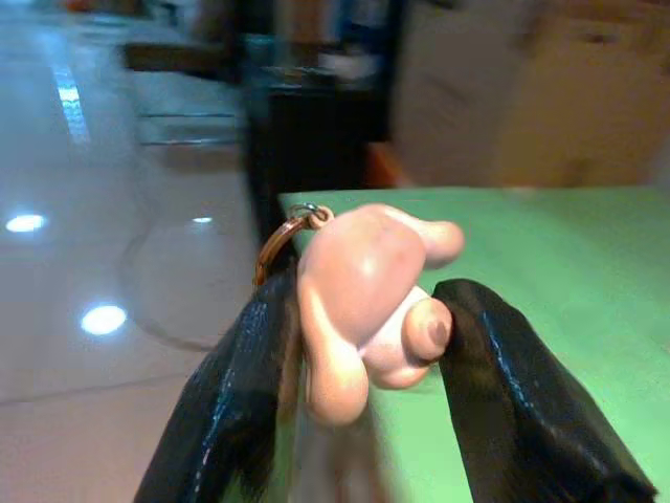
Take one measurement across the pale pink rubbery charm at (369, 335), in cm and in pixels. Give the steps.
True size ≈ 4.4 cm
Opposite edges: (357, 417), (388, 207)
Size in pixels = √((388 − 357)² + (417 − 207)²) = 212 px
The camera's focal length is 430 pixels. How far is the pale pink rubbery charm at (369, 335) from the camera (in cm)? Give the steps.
Distance = focal length × true size ÷ size in pixels = 430 × 4.4 ÷ 212 = 8.9 cm
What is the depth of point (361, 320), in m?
0.083
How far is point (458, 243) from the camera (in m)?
0.098
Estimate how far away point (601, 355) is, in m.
0.374
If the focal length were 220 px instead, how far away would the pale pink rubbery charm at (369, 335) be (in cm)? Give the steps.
Distance = focal length × true size ÷ size in pixels = 220 × 4.4 ÷ 212 = 4.6 cm
